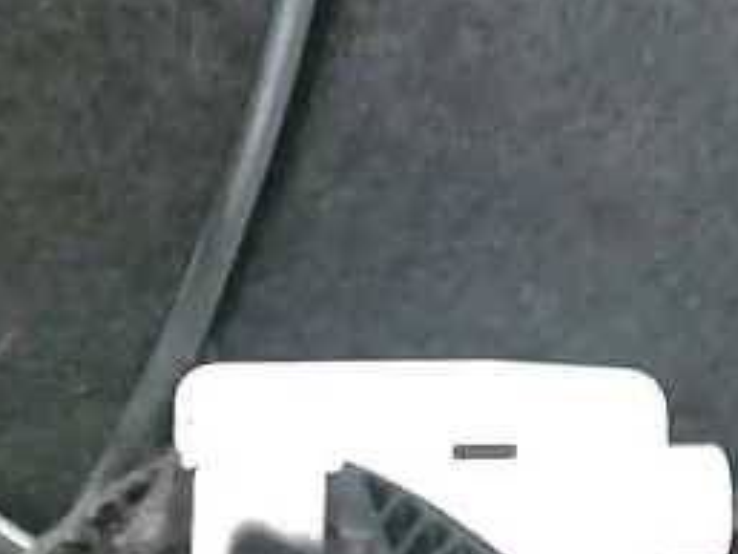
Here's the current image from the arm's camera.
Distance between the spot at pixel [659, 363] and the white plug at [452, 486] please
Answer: 0.031m
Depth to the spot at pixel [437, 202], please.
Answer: 0.145m
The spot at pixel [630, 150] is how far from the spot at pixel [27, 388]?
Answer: 0.072m
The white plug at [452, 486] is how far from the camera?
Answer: 0.126m
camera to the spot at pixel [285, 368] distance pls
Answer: 0.131m
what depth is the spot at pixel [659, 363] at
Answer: 0.142m
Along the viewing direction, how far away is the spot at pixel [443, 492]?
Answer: 0.126m
